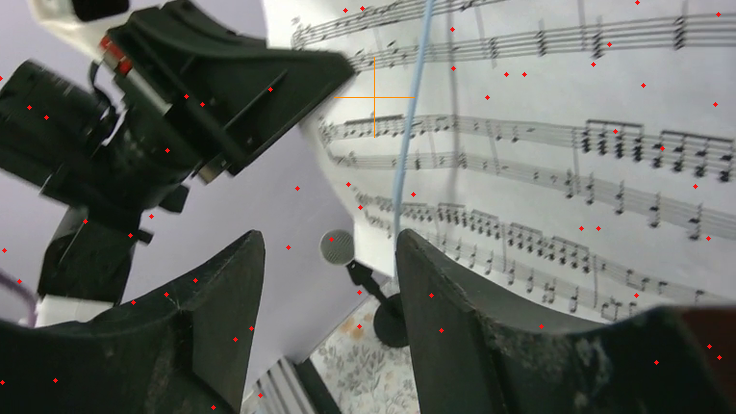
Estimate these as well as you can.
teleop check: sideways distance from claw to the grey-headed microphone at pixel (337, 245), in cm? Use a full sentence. The lateral shift required before the jaws line up with the grey-headed microphone at pixel (337, 245) is 0.8 centimeters right.
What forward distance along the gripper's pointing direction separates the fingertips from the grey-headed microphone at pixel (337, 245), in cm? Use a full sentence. Only counting the approach direction, the grey-headed microphone at pixel (337, 245) is forward of the fingertip plane by 22.0 centimeters.
